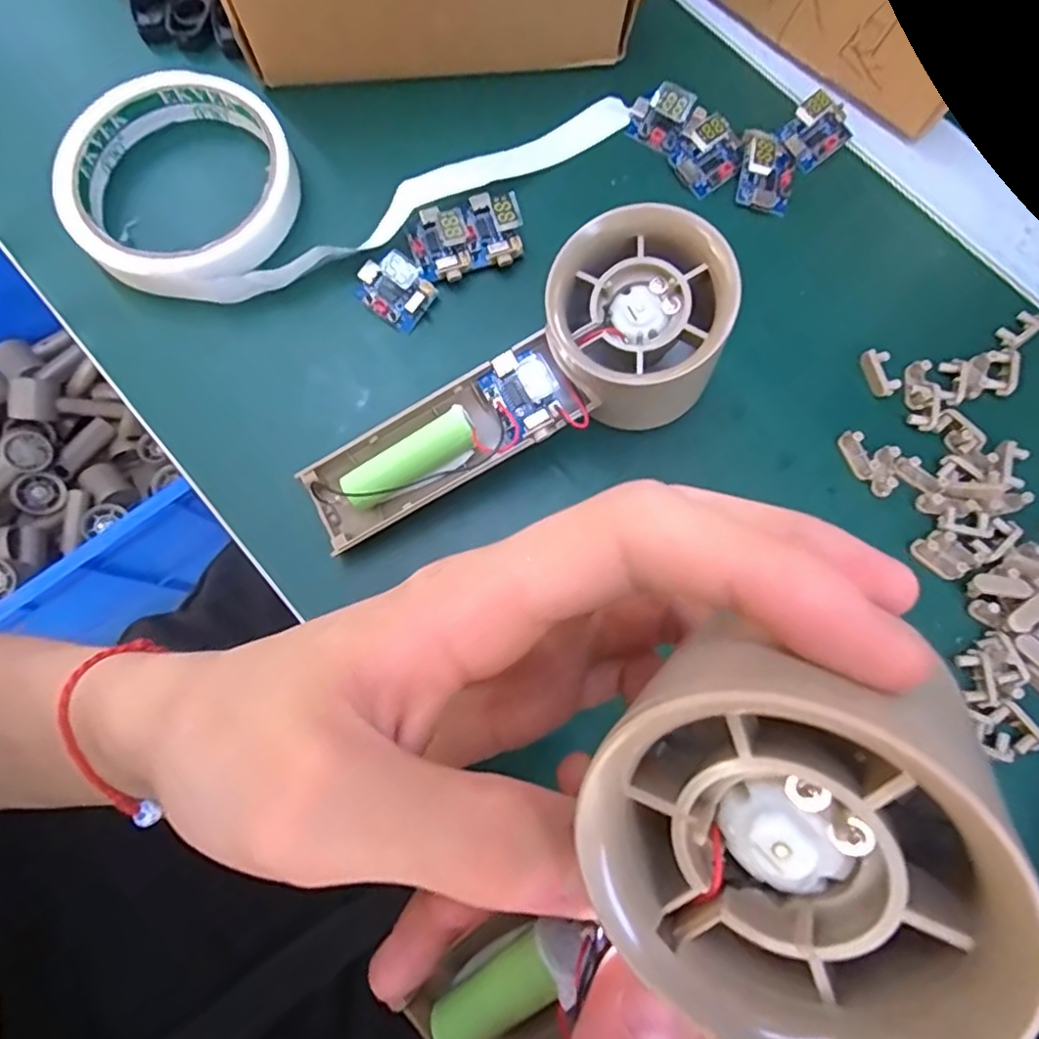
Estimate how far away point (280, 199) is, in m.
0.252
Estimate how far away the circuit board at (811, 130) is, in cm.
26.1
